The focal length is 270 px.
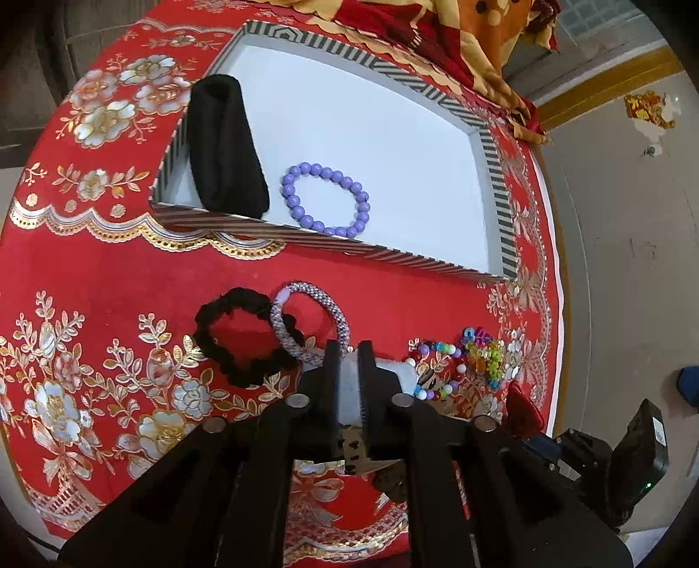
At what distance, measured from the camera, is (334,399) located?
85 mm

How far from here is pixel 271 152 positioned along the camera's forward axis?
0.188 m

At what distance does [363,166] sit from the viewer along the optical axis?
223 millimetres

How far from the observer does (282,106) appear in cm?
19.7

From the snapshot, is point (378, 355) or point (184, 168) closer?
point (184, 168)

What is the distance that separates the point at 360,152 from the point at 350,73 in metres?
0.122

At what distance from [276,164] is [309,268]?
0.280 ft

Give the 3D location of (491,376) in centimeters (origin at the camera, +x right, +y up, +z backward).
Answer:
(15.0, -9.3, -23.7)

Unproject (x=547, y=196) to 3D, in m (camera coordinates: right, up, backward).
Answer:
(0.415, 0.184, -0.418)

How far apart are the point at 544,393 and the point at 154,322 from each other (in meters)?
0.512

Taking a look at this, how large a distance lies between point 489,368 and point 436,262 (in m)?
0.132

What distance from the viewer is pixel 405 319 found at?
0.223m

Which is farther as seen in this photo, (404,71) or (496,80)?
(496,80)

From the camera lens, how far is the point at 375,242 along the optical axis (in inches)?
8.56

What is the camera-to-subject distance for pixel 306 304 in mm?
188

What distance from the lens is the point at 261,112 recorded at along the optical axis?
0.187 metres

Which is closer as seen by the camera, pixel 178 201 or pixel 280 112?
pixel 178 201

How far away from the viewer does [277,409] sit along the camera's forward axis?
0.250 ft

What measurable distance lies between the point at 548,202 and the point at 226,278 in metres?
0.573

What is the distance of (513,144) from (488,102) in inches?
3.76

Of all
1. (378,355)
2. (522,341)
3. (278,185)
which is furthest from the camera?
(522,341)

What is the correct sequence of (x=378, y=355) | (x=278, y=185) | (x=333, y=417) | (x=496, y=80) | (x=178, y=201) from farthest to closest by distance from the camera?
(x=496, y=80), (x=378, y=355), (x=278, y=185), (x=178, y=201), (x=333, y=417)

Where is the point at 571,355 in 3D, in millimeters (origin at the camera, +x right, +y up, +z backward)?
(470, -145, -402)
